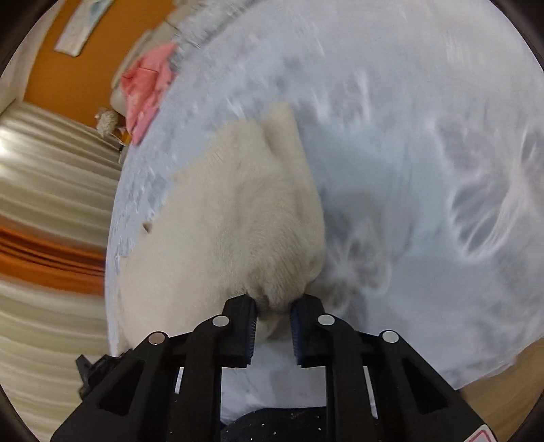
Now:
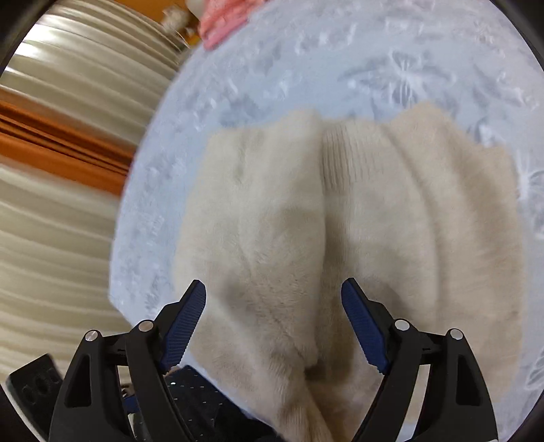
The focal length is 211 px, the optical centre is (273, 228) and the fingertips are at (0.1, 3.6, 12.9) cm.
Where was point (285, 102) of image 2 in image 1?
[175, 170]
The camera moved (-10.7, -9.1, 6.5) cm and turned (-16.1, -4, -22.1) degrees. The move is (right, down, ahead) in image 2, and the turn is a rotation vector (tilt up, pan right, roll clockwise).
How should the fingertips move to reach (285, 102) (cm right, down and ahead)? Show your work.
Match in image 1: (175, 170)
Lens distortion: too large to triangulate
Depth by eye ≈ 25.7 cm
Right of the camera ≈ 1.7 cm
Down from the camera ≈ -17.6 cm
From the fingertips = (right, down, depth) - fingertips = (1.7, -17.6, 25.7) - (0.1, 3.6, 12.9) = (1.6, -21.2, 12.8) cm
Between the fingers? no
